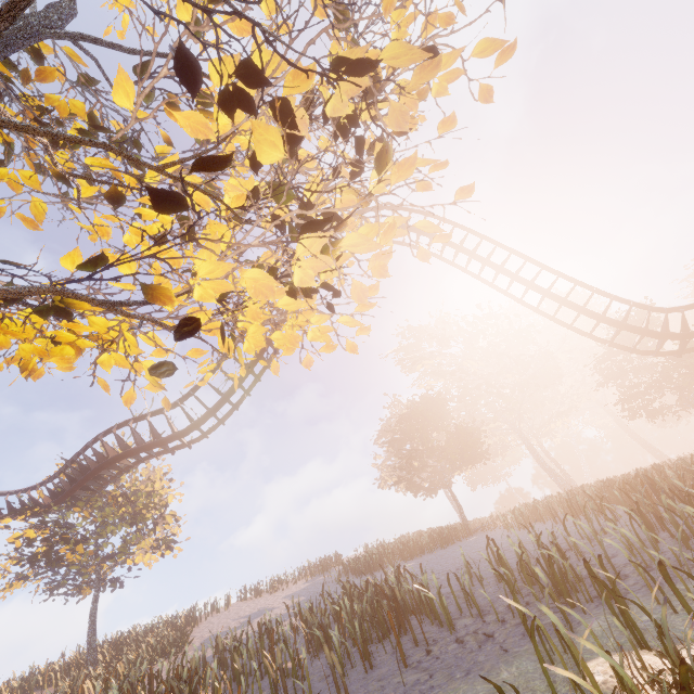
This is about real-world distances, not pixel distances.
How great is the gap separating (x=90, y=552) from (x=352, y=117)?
2343cm

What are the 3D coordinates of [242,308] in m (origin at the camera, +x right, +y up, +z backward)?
(-1.64, 0.60, -5.44)

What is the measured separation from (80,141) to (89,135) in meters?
4.24

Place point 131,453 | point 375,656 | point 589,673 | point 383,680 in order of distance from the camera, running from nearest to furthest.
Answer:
point 589,673
point 383,680
point 375,656
point 131,453

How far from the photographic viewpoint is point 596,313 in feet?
53.9

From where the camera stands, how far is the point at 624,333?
2761 centimetres

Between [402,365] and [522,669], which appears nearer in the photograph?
[522,669]

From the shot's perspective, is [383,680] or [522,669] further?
[383,680]

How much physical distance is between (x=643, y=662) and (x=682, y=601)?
87 cm

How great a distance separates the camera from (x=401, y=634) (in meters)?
8.41

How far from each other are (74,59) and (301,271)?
6.05 m

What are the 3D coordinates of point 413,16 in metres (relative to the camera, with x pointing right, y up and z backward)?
(1.09, 5.40, -5.68)

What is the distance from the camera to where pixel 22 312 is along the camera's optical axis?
600cm

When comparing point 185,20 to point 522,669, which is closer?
point 185,20

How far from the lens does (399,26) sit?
5.72 meters

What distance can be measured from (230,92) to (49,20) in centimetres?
268

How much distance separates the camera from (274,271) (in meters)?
4.87

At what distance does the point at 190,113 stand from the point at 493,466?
7841 centimetres

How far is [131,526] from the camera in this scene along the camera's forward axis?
1880 cm

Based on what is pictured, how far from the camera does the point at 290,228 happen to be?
4.92 metres

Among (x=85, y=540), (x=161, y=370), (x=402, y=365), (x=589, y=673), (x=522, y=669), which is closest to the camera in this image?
(x=161, y=370)

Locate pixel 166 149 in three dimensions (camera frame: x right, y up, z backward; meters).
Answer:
(-4.04, 4.42, -7.76)

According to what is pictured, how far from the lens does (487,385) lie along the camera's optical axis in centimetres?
3516
